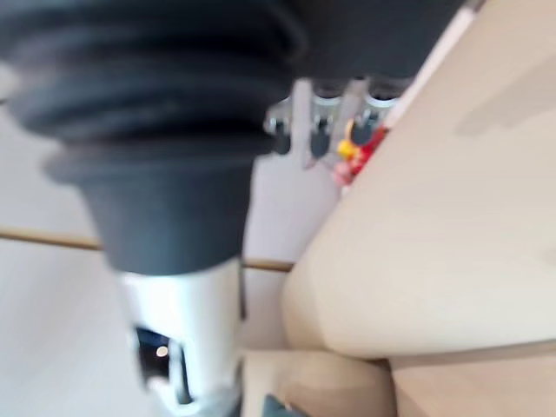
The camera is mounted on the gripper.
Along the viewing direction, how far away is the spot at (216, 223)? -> 140 millimetres
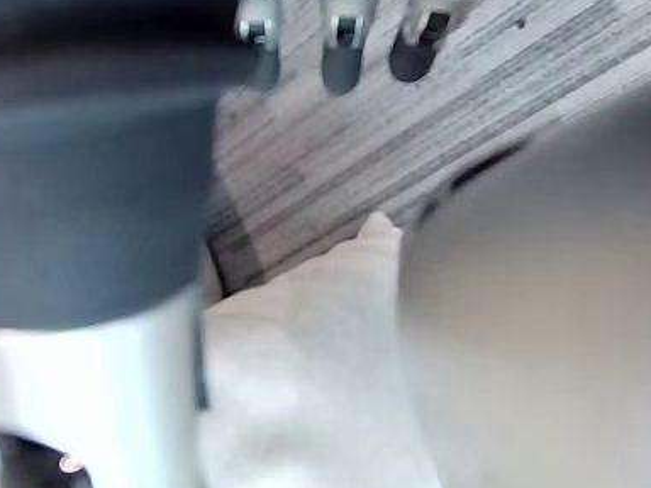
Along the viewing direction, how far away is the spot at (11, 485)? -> 70 millimetres
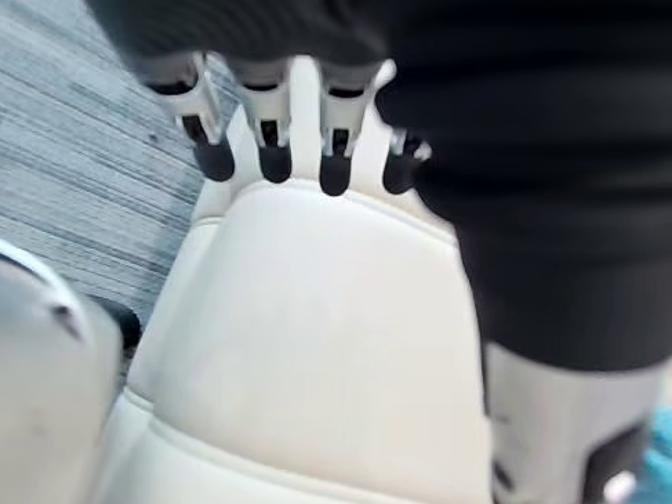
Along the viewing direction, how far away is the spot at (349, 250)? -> 275 millimetres
